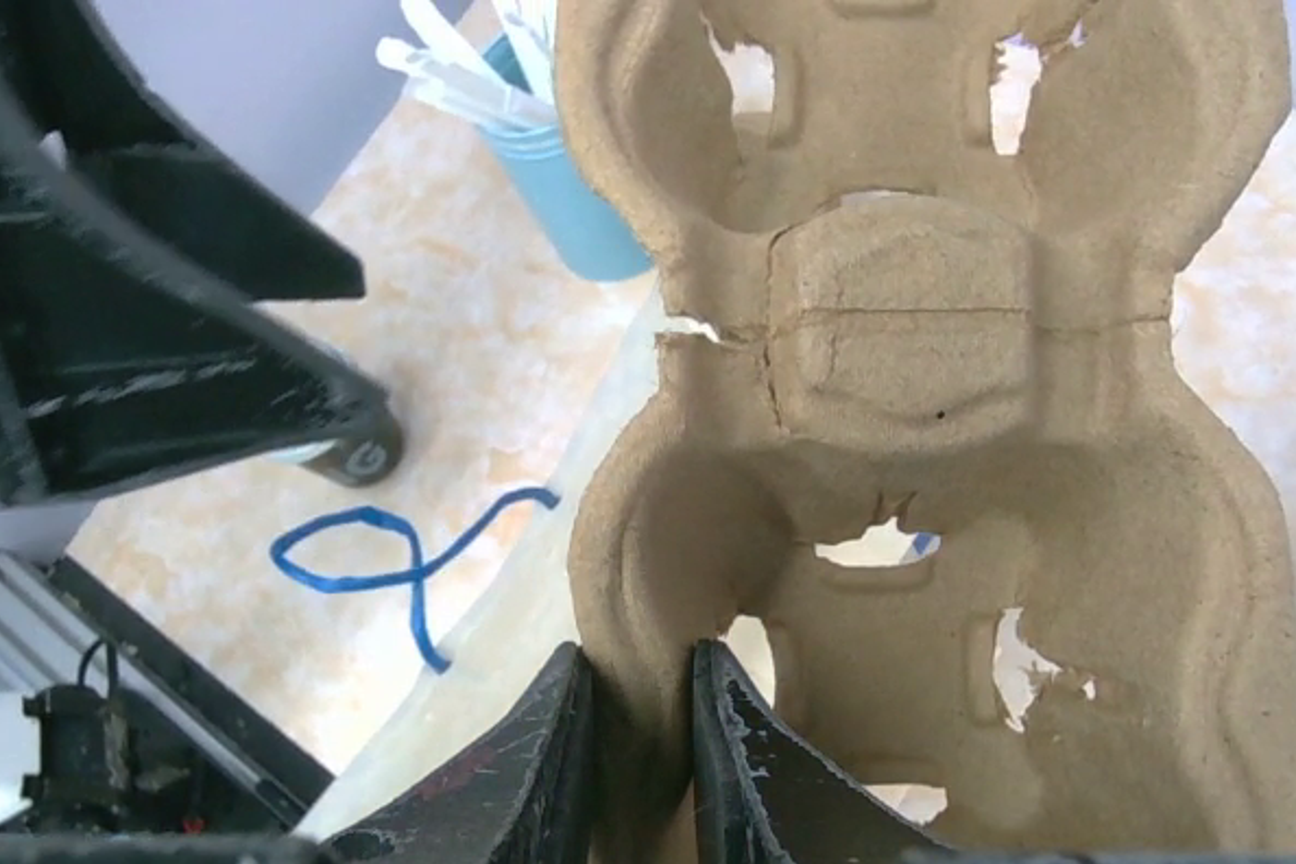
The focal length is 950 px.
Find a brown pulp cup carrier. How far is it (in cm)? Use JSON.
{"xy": [932, 387], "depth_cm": 13.1}
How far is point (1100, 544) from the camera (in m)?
0.149
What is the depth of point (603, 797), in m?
0.129
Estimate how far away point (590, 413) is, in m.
0.681
